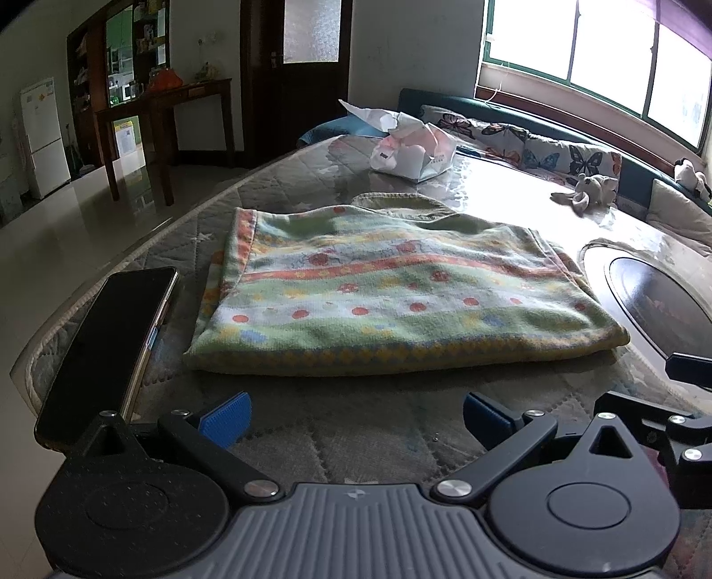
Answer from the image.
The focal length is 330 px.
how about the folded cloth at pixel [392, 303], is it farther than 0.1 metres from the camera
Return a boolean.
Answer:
True
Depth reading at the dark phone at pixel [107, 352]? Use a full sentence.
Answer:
The distance between the lens and the dark phone at pixel [107, 352] is 0.167 metres.
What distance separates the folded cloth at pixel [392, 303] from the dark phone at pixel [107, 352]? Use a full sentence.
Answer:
distance from the folded cloth at pixel [392, 303] to the dark phone at pixel [107, 352] is roughly 0.187 metres
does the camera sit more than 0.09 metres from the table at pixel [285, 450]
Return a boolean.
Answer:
True
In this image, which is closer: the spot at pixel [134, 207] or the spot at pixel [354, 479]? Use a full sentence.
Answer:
From the camera's viewpoint, the closer of the spot at pixel [134, 207] and the spot at pixel [354, 479] is the spot at pixel [354, 479].
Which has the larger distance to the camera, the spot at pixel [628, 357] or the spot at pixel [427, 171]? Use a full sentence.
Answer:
As for the spot at pixel [628, 357] and the spot at pixel [427, 171], the farther away is the spot at pixel [427, 171].
